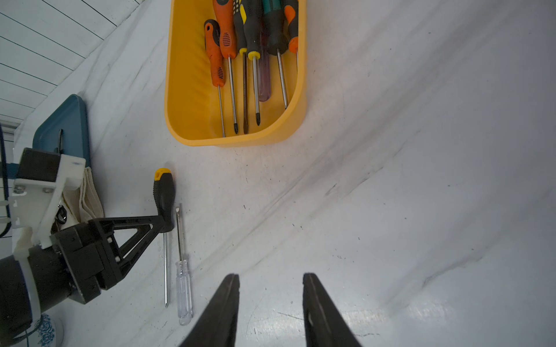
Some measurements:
Prompt: gripper pushed 47 centimeters where it points... still short of the yellow-orange plastic storage box located at [192, 106]?
Response: no

Prompt: From the tips of the fingers, how far forward along the approach axis is the beige cloth located at [82, 201]? Answer in cm. Number only.
Response: 22.1

Prompt: Should the end effector go left or right so it's aligned with the screwdriver located at [211, 25]?
Response: left

Prompt: How should I move — left/right, up/down — so the gripper aims at the yellow-orange plastic storage box located at [192, 106]? Answer in cm. Number only. Use signs: + is right and up.
Response: [-10.5, 4.8]

Prompt: Is the beige cloth located at [82, 201] on the left or right of the gripper as seen in the photo?
Response: left

Prompt: how far is the screwdriver located at [211, 25] in front of gripper along the direction its pointing
Answer in cm. Number only.
Response: 25.3

